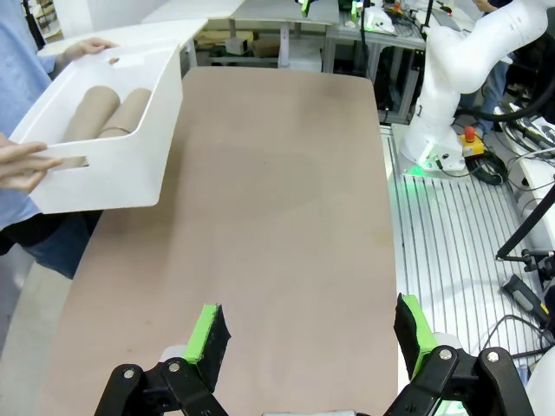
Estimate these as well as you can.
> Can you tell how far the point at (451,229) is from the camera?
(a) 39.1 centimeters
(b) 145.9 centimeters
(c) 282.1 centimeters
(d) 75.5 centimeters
(d) 75.5 centimeters
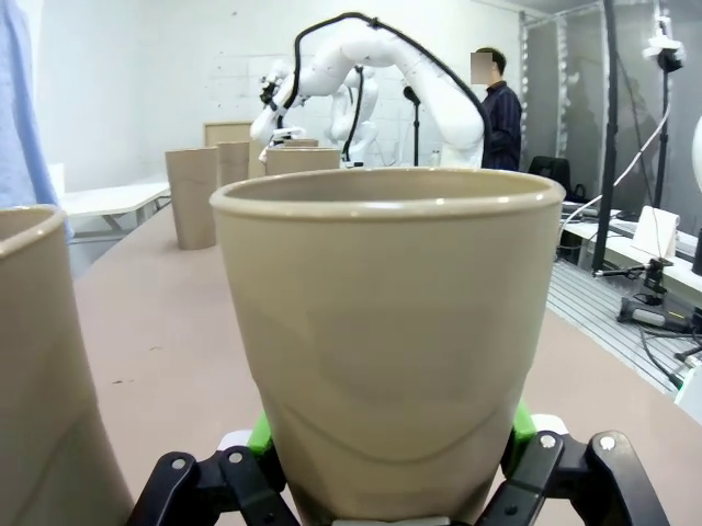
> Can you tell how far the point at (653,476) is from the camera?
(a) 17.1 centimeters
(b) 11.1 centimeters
(a) 17.1 centimeters
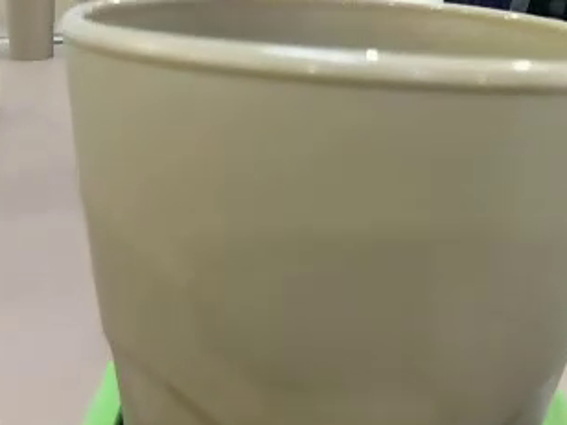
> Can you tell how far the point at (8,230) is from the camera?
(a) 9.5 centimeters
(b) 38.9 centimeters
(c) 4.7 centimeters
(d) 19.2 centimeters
(b) 38.9 centimeters
